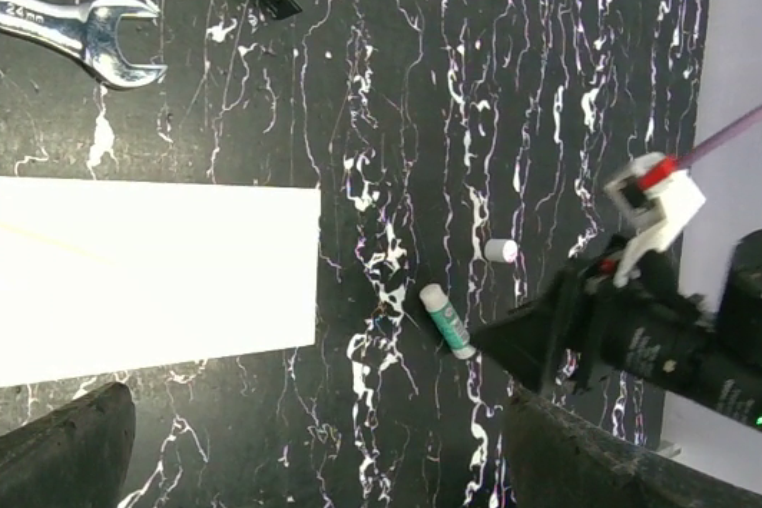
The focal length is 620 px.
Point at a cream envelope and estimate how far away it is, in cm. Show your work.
Location: (128, 274)
Edges: (138, 182), (138, 367)
Apparent size = 367 - 182 = 185 px
Actual size: about 10.8 cm
Depth = focal length * actual size / apparent size = 620 * 10.8 / 185 = 36.2 cm
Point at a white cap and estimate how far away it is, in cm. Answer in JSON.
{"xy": [499, 248], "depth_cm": 53.9}
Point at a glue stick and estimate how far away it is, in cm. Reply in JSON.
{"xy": [449, 321], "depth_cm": 51.5}
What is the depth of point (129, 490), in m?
0.38
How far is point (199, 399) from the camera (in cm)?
40.0
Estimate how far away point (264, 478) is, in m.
0.44
